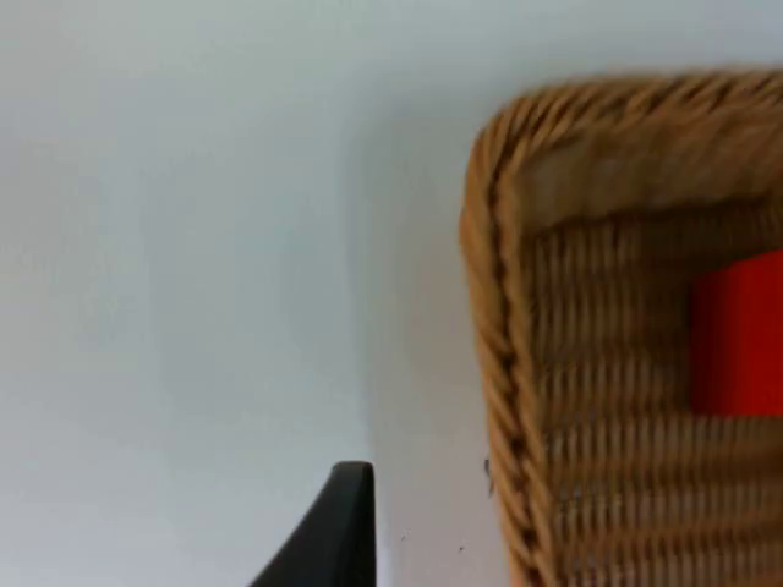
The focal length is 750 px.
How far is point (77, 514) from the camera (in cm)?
24.3
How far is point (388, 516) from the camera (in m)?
0.261
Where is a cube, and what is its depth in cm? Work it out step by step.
Position in the image: (740, 329)
Edges: (736, 263), (736, 415)
Size in the image = 415 - 263 = 152 px
Physical size ~ 4.9 cm
Depth = focal length * physical size / size in the image = 750 * 4.9 / 152 = 24.2 cm
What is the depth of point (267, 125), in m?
0.259
